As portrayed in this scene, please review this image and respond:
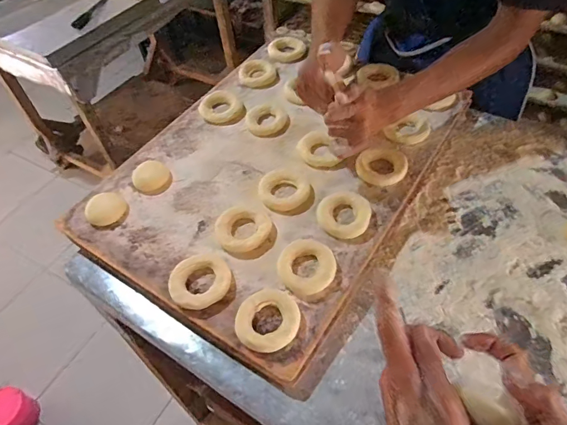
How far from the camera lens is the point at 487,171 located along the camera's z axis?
65.8 cm

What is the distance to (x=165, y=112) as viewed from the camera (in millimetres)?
2262

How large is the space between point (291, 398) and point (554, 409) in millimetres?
272

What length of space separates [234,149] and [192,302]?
0.280 meters

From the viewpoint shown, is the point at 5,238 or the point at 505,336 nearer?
the point at 505,336

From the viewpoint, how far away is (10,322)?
1616 mm

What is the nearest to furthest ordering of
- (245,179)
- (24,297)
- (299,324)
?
(299,324)
(245,179)
(24,297)

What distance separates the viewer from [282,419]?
0.452m

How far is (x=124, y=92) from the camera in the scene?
2282mm

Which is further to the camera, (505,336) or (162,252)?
(162,252)

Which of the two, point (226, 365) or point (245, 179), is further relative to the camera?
point (245, 179)

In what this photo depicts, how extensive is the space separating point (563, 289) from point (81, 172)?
1.980 m

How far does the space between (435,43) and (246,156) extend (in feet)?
1.330

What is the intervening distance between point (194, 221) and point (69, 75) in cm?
106.3

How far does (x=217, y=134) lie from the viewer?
2.327 ft

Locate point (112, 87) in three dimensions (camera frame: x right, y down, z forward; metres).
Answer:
(-0.965, -0.704, 2.313)

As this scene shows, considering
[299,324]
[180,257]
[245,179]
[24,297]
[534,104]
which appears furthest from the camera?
[24,297]

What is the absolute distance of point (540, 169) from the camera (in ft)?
2.124

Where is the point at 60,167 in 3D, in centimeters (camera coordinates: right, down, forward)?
(-107.3, -21.6, 198.1)

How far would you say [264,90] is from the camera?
77.6 cm

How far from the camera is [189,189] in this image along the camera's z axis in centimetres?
64.2

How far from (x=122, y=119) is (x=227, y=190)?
1.860 m

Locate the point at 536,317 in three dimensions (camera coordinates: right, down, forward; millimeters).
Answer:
(308, 129, 500)
